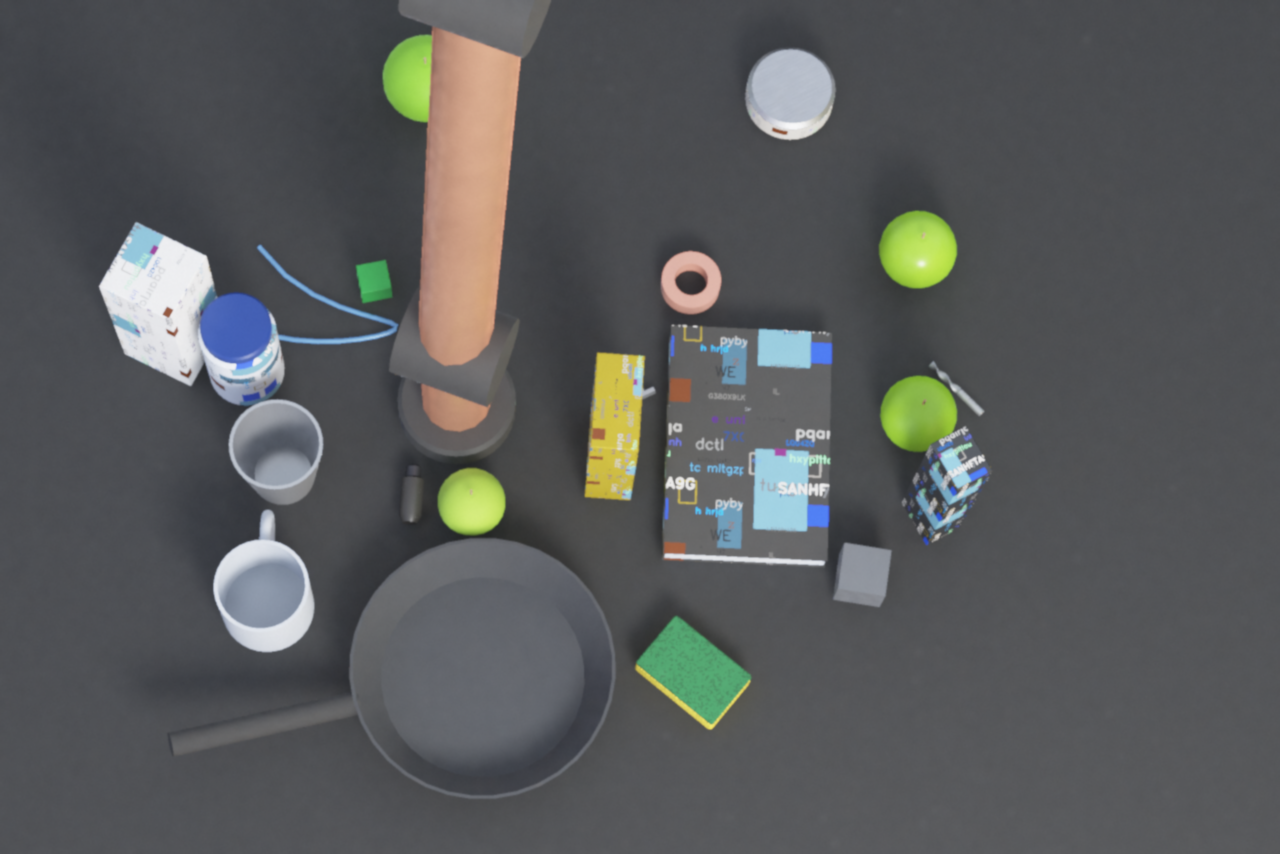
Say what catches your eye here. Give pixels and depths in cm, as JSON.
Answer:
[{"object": "pan", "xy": [465, 672], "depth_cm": 275.5}, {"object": "cube", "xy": [374, 281], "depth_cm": 283.2}]

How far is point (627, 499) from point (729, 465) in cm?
10.0

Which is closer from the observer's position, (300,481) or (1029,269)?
(300,481)

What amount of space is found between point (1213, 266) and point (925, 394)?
33.6cm

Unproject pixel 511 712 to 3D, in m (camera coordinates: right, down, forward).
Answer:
(-0.117, 0.260, 2.746)

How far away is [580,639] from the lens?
2.764m

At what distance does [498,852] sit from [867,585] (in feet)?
1.357

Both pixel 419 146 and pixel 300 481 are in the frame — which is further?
pixel 419 146

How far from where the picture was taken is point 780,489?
279.8 cm

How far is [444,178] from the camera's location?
2.300 m

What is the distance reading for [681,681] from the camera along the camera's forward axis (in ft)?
8.981

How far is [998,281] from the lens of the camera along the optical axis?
2892 millimetres

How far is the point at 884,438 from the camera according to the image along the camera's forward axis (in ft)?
9.323

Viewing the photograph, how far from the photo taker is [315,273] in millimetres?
2862

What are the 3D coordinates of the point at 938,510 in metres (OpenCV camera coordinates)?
(0.269, 0.075, 2.716)

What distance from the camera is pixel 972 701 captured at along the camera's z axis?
277.4 cm

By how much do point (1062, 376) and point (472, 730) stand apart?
655 millimetres
